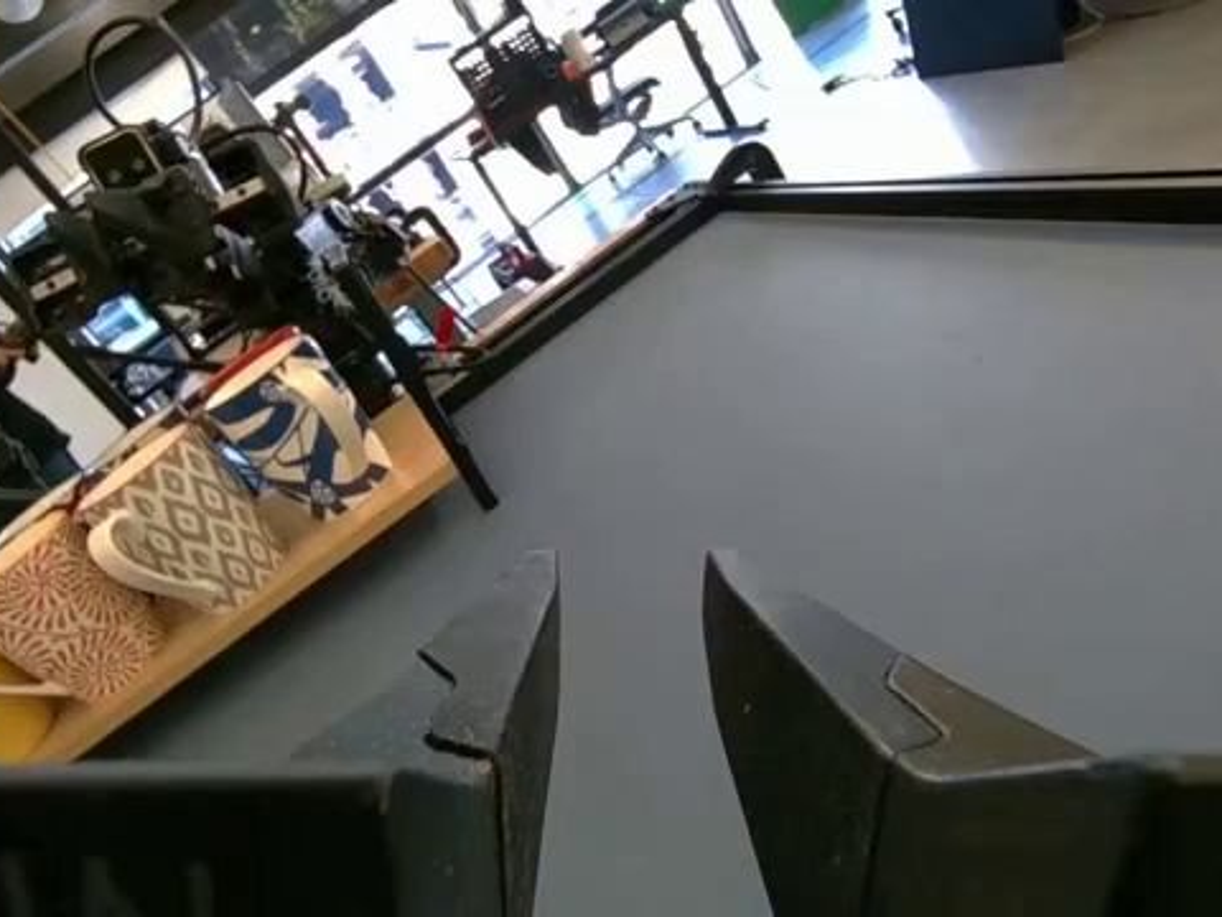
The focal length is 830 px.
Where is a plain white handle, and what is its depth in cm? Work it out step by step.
Pixel: (301, 378)
Edges: (290, 358), (365, 461)
Apparent size = √((365 - 290)² + (461 - 358)²) = 127 px
True size ≈ 7.5 cm
Distance = focal length × true size / apparent size = 830 × 7.5 / 127 = 49.0 cm
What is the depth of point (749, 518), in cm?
35.3
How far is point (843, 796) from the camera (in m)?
0.07
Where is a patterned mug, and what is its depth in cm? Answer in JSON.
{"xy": [42, 607], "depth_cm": 50.4}
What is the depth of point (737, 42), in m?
3.04
